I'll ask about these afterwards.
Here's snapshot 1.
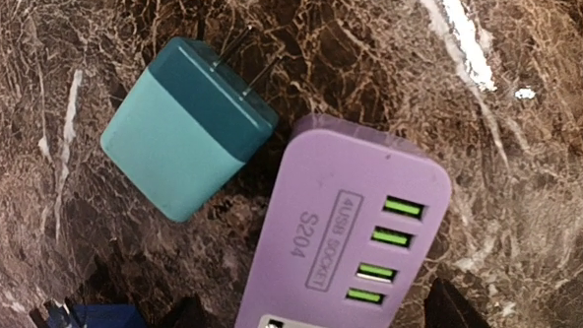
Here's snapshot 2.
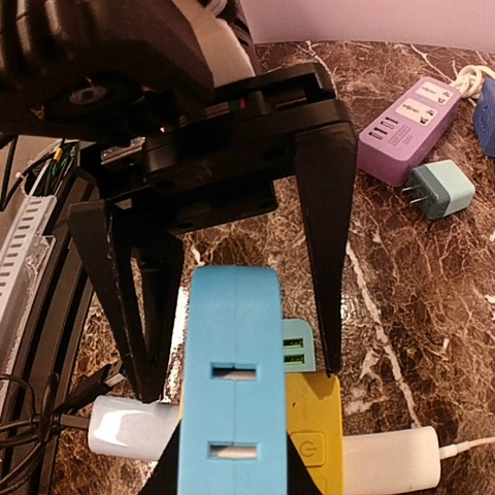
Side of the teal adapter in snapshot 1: left.
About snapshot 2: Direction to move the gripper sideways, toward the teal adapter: right.
